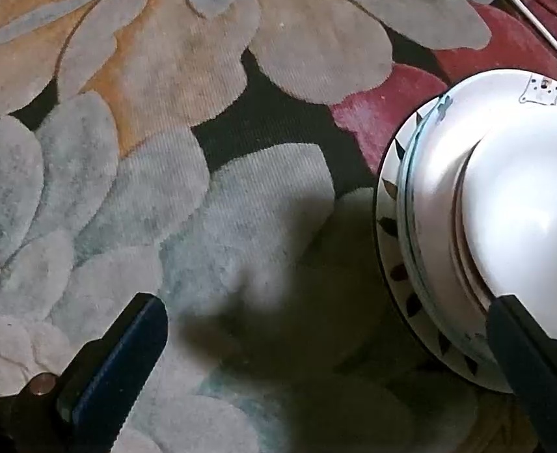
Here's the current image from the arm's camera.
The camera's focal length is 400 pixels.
(1) Checking: how far is the spot at x=399, y=155 from my camera right now? Use a full sentence.
Solution: Looking through the camera, the spot at x=399, y=155 is about 21.3 cm away.
(2) Checking: how far is the larger bowl at x=437, y=176 from my camera right now? Use a full sentence.
Solution: Looking through the camera, the larger bowl at x=437, y=176 is about 19.3 cm away.
(3) Checking: how far is the spot at x=550, y=350 from my camera right now? Use a full sentence.
Solution: Looking through the camera, the spot at x=550, y=350 is about 7.4 cm away.
(4) Checking: how far is the spot at x=396, y=226 from my camera right now? Use a full sentence.
Solution: Looking through the camera, the spot at x=396, y=226 is about 19.7 cm away.
